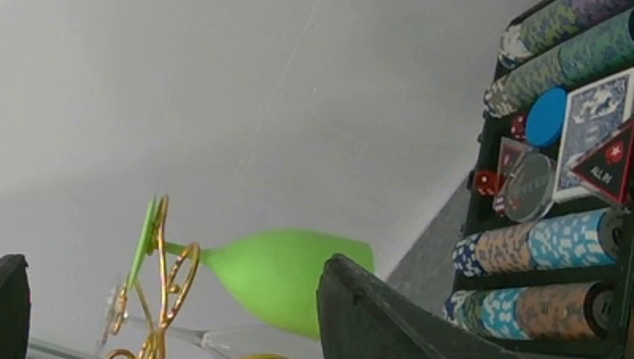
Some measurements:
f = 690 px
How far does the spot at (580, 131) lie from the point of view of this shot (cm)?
Roughly 55.7 cm from the viewpoint.
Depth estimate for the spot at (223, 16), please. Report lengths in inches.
Roughly 28.5 in.
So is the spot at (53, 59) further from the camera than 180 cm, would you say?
No.
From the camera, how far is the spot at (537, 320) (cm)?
Approximately 52.1 cm.
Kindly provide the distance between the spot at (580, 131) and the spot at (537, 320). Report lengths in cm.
Around 14.6 cm, point to point.
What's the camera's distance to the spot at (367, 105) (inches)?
Its depth is about 31.5 in.
